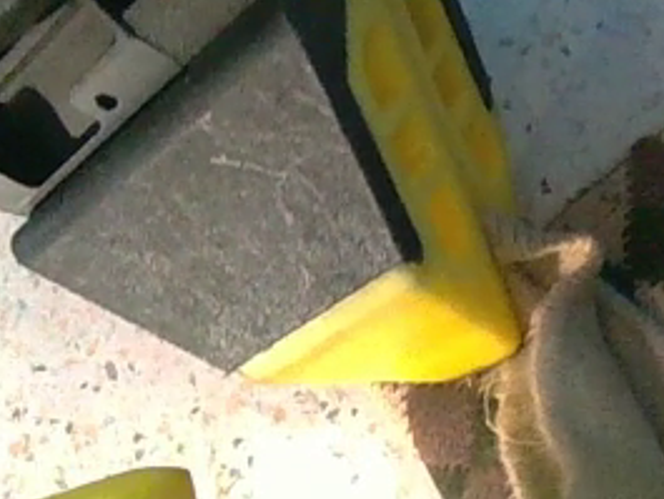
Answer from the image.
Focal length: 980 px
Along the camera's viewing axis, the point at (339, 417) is 180 millimeters out.
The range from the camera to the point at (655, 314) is 146 millimeters.
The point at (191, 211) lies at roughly 126 millimeters from the camera.
